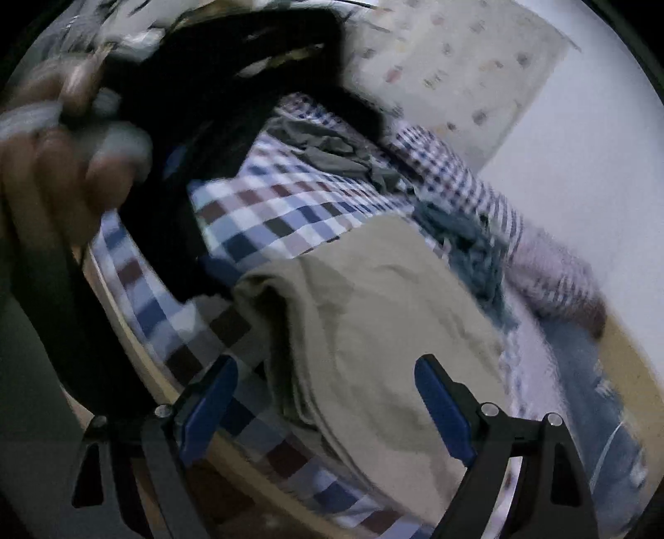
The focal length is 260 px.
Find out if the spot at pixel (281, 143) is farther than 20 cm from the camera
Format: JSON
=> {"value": true}
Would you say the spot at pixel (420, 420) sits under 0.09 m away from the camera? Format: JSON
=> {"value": false}
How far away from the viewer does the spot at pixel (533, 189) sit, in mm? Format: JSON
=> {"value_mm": 984}
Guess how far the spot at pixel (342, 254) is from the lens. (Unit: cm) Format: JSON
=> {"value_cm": 24}
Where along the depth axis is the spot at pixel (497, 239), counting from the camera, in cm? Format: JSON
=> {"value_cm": 67}
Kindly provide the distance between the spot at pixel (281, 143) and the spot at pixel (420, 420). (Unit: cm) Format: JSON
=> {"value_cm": 52}
